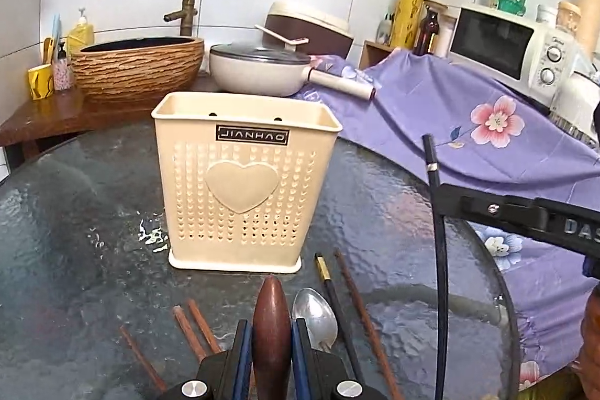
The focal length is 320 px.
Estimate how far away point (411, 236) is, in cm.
40.9
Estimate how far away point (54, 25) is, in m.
0.705
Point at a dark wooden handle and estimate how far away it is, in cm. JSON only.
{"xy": [272, 319], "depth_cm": 11.0}
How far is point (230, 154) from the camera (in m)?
0.232
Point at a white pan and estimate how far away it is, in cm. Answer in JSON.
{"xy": [243, 69], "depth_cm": 70.6}
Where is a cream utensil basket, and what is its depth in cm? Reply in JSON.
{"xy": [243, 163], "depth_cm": 23.7}
